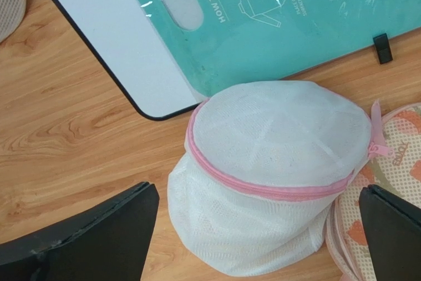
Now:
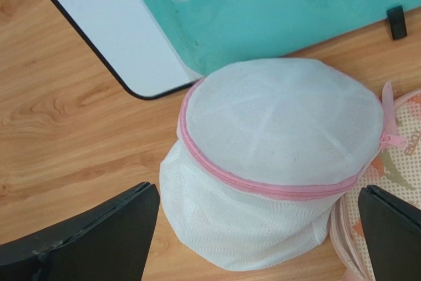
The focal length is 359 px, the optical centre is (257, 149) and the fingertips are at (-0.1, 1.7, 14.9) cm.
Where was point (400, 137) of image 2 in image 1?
[387, 148]
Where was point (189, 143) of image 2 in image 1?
[196, 152]
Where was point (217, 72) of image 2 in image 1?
[221, 92]
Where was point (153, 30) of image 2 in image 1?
[164, 57]
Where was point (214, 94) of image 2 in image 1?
[218, 110]
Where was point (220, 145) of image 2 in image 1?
[224, 153]
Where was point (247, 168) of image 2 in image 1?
[248, 172]
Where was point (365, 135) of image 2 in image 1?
[355, 143]
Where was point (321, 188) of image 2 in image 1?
[315, 189]
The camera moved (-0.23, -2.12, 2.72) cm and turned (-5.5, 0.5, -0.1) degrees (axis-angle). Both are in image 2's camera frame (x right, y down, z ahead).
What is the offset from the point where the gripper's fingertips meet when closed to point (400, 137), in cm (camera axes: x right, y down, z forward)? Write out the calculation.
Same point in image 1: (387, 148)
Lens distortion: small
Without the rotation = (387, 148) rotated by (5.5, -0.5, 0.1) degrees = (384, 114)
Parallax in y = 114 - 137 = -23 px
Pixels from centre = 114 - 149 = -35 px
Depth = (focal length * move down - pixels from centre * move ahead) / parallax = (359 * (-2.12) - (-35) * 2.72) / (-23) = (-761.08 - (-95.2)) / (-23) = -665.88 / (-23) = 29.0 cm
Right of the camera = (x - centre x) * depth / focal length = (400 - 257) * 29.0 / 359 = 11.6 cm
Down from the camera = (y - centre y) * depth / focal length = (137 - 149) * 29.0 / 359 = -1.0 cm
Offset = (right, down, depth) - fingertips = (11.6, -1.0, 29.0) - (-0.1, 1.7, 14.9) = (11.7, -2.7, 14.1) cm
Between the fingers? no
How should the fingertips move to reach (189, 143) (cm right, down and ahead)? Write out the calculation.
Same point in image 1: (196, 152)
Lens distortion: small
Without the rotation = (196, 152) rotated by (5.5, -0.5, 0.1) degrees = (193, 117)
Parallax in y = 117 - 143 = -26 px
Pixels from centre = 117 - 149 = -32 px
Depth = (focal length * move down - pixels from centre * move ahead) / parallax = (359 * (-2.12) - (-32) * 2.72) / (-26) = (-761.08 - (-87.04)) / (-26) = -674.04 / (-26) = 25.9 cm
Right of the camera = (x - centre x) * depth / focal length = (189 - 257) * 25.9 / 359 = -4.9 cm
Down from the camera = (y - centre y) * depth / focal length = (143 - 149) * 25.9 / 359 = -0.4 cm
Offset = (right, down, depth) - fingertips = (-4.9, -0.4, 25.9) - (-0.1, 1.7, 14.9) = (-4.8, -2.1, 11.0) cm
Between the fingers? no
